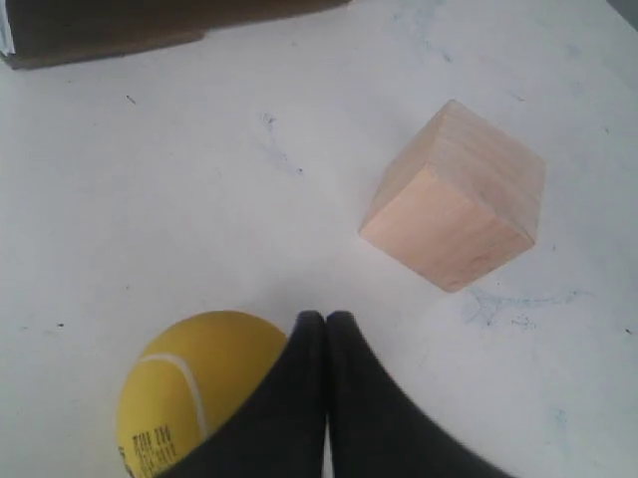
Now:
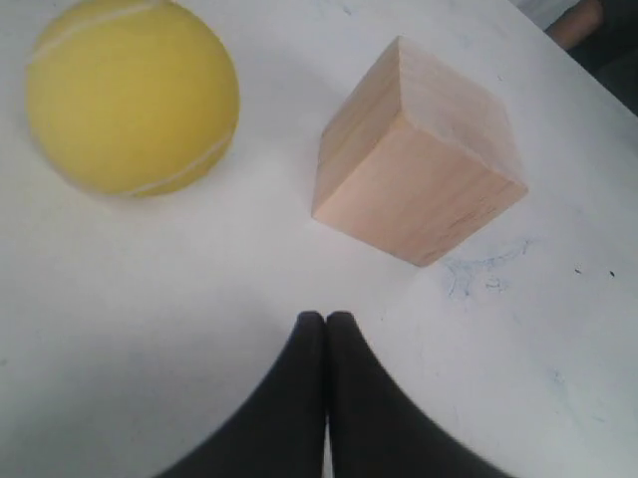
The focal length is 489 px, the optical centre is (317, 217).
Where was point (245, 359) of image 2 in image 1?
[275, 328]
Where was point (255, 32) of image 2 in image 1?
[353, 76]
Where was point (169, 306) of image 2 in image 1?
[231, 279]
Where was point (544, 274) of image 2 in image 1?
[584, 325]
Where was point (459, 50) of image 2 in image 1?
[565, 98]
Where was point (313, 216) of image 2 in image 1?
[359, 233]
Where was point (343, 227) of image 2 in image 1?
[381, 247]
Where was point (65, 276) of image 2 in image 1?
[168, 245]
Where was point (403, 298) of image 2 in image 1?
[421, 314]
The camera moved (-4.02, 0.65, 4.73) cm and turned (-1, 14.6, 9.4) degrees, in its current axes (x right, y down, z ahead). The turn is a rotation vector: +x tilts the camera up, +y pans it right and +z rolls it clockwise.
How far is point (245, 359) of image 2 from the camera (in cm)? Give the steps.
In image 1: (275, 328)
Lens distortion: small
Corrected for the turn = (275, 328) rotated by (1, -14.6, -9.4) degrees = (164, 341)
Parallax in x = 164 − 245 = -81 px
Pixels from centre = 164 − 317 = -153 px
Depth = (focal length × move right − pixels from centre × move ahead) / parallax = (489 × (-4.02) − (-153) × 4.73) / (-81) = (-1965.78 − (-723.69)) / (-81) = -1242.09 / (-81) = 15.3 cm
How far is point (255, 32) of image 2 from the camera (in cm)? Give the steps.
In image 1: (353, 76)
Lens distortion: small
Corrected for the turn = (353, 76) rotated by (1, -14.6, -9.4) degrees = (203, 70)
Parallax in x = 203 − 255 = -52 px
Pixels from centre = 203 − 317 = -114 px
Depth = (focal length × move right − pixels from centre × move ahead) / parallax = (489 × (-4.02) − (-114) × 4.73) / (-52) = (-1965.78 − (-539.22)) / (-52) = -1426.56 / (-52) = 27.4 cm
